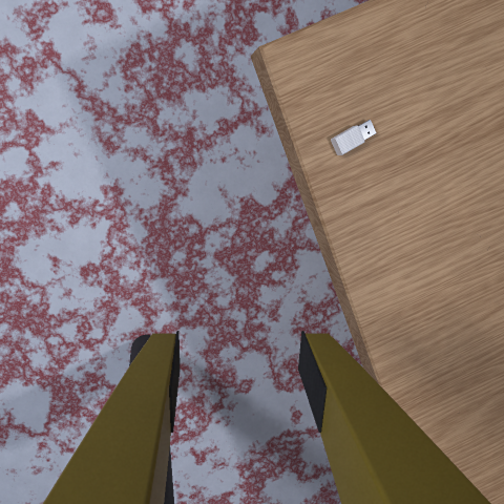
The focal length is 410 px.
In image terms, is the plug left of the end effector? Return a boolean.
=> false
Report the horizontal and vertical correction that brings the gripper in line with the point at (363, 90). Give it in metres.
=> right: 0.112, then up: 0.081
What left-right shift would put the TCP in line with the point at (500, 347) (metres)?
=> right: 0.265
